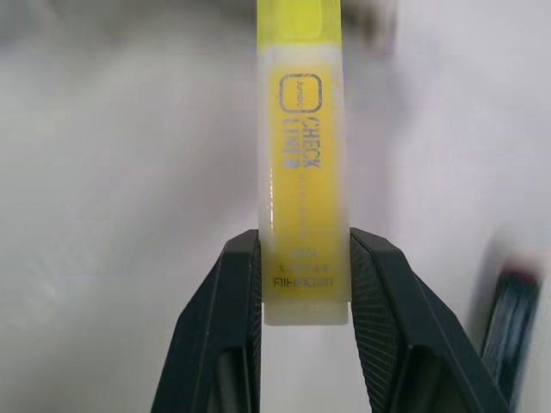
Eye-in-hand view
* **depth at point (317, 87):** 9.3 centimeters
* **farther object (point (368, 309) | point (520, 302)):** point (520, 302)
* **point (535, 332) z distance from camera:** 17.1 centimeters
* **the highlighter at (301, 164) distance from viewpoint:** 9.0 centimeters
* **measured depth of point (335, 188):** 9.0 centimeters
